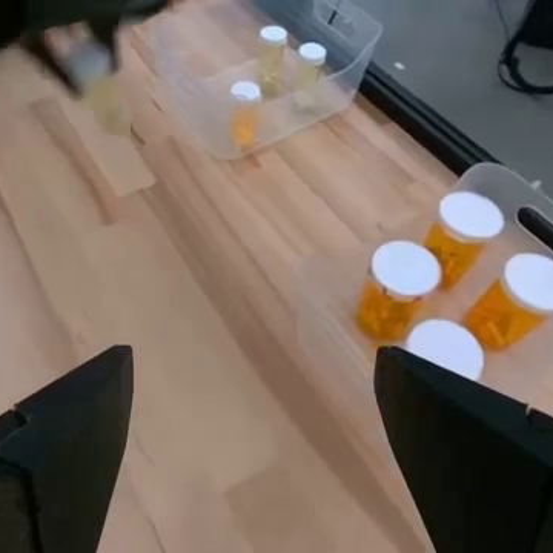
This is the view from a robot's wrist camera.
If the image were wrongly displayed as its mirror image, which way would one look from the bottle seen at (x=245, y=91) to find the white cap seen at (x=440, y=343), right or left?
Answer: left
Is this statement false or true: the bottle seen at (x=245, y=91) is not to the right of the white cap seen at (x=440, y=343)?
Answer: true
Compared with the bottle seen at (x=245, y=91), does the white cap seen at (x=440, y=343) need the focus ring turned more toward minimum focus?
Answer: yes
